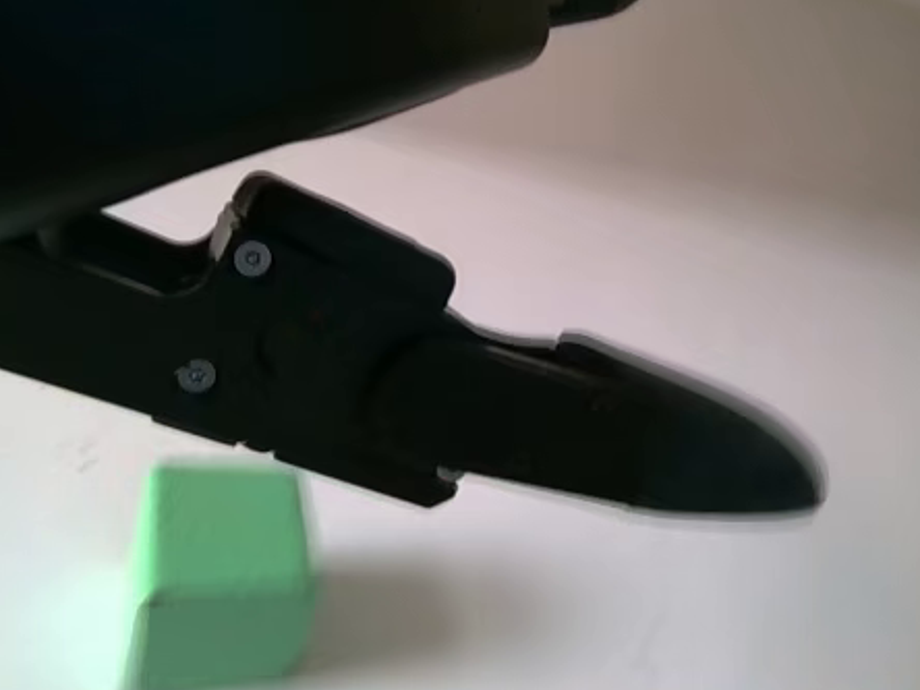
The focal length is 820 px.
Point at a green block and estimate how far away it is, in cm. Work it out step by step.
Location: (224, 585)
Endpoints: (218, 687), (229, 469)
Size in the image = √((229 − 218)² + (687 − 469)²) = 218 px
Physical size ≈ 6.2 cm
Depth = focal length × physical size / size in the image = 820 × 6.2 / 218 = 23.3 cm
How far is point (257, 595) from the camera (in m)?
0.215
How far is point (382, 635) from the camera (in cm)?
26.8
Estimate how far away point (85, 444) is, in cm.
29.2
